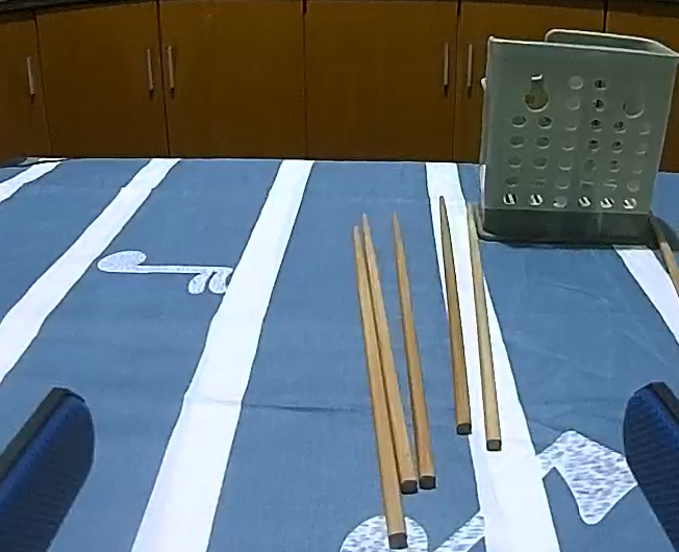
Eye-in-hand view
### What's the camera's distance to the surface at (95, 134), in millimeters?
1678

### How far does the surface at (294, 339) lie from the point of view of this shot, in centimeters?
34.8

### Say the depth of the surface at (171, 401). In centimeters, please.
29.9

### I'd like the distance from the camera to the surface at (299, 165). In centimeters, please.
59.0

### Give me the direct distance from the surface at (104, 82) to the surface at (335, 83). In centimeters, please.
63.5

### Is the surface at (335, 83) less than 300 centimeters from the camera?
yes

